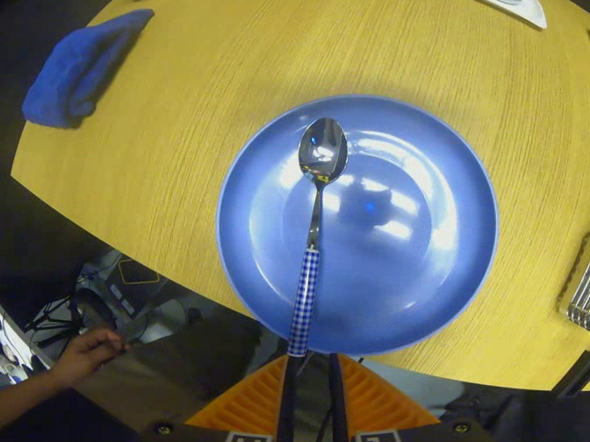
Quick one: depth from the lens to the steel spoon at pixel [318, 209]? Looks like 203 mm.
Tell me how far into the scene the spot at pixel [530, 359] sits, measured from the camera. That's 184 mm.
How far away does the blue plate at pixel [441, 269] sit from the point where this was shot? 194 mm or so.
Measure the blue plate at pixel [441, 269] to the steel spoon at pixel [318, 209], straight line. Looks like 106 mm.
